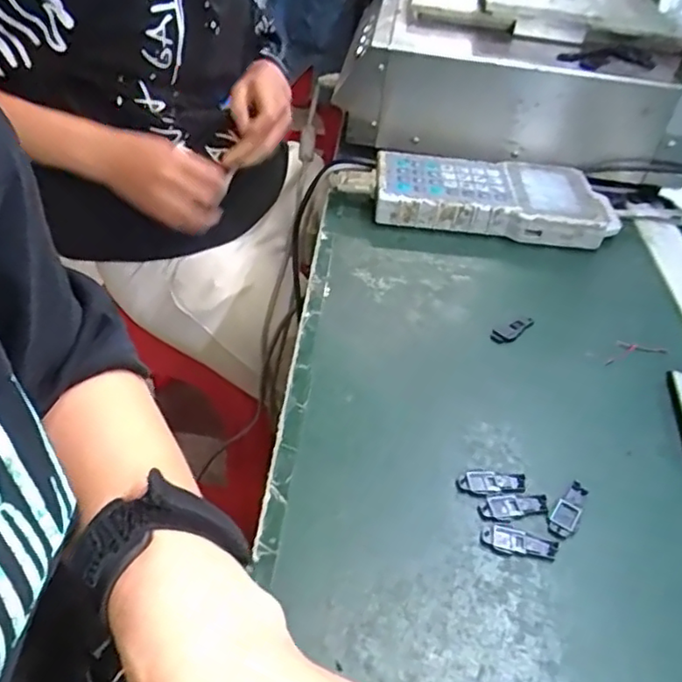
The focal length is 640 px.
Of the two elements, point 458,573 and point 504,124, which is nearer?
point 458,573

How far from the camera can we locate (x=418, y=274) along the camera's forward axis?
1.677 feet

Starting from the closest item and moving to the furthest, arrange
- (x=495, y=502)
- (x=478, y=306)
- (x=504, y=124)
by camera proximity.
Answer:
(x=495, y=502)
(x=478, y=306)
(x=504, y=124)

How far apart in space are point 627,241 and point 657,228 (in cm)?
4.4

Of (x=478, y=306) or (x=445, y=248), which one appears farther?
(x=445, y=248)

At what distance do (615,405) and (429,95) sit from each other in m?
0.374

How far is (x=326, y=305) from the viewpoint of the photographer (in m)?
0.483

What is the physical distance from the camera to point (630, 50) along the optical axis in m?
0.654

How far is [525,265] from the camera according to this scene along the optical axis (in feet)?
1.790

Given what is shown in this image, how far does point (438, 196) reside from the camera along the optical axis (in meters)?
0.554

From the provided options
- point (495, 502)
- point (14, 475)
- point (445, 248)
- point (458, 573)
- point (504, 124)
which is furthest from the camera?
point (504, 124)

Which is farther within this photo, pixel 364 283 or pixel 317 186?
pixel 317 186

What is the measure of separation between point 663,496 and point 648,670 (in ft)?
0.359

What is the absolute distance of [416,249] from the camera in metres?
0.545

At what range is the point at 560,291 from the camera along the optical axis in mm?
513

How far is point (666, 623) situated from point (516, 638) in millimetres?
78

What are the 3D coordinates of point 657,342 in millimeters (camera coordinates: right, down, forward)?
(234, 1, 472)

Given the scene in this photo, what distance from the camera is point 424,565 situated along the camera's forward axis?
329 millimetres

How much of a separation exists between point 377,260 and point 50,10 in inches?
15.93

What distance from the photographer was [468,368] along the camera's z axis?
0.444 meters

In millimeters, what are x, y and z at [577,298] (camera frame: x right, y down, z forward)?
(188, -34, 507)

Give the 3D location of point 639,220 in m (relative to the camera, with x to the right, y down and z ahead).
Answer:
(0.291, -0.118, 0.620)

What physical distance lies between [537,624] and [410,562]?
6.7 cm
